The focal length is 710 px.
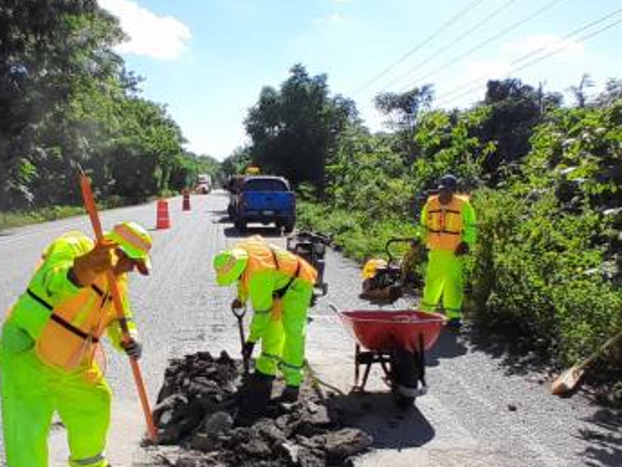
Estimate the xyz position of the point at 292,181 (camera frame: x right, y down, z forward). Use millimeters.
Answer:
(-1148, -2844, 40127)

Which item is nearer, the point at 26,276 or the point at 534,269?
the point at 534,269

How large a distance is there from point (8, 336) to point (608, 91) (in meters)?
15.8

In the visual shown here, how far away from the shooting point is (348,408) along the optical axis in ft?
17.8

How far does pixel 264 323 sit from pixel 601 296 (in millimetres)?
3143

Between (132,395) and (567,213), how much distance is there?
20.0 feet

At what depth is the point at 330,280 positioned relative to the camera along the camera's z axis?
12.0m

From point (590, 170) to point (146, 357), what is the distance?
4.93m

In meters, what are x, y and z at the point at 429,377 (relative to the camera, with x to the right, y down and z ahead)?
(1.04, 1.30, 6.44)

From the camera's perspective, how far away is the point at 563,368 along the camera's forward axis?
6745mm

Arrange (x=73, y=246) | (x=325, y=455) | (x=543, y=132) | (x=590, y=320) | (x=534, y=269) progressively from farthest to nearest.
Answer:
(x=543, y=132), (x=534, y=269), (x=590, y=320), (x=325, y=455), (x=73, y=246)

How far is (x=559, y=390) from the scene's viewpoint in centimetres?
596

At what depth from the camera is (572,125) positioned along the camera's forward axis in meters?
9.18

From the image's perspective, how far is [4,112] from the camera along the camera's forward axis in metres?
25.7

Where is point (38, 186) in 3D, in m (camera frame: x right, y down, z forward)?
(-13.03, -2.25, 32.65)

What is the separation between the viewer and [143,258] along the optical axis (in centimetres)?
365

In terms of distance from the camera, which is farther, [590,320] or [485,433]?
[590,320]

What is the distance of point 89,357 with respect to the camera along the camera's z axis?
3685 millimetres

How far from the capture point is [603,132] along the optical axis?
8.27 meters

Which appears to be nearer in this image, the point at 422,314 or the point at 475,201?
the point at 422,314

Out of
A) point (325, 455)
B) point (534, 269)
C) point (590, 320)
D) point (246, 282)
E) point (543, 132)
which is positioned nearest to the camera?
point (325, 455)

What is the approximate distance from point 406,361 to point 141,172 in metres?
55.9

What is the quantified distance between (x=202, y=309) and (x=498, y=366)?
374 cm
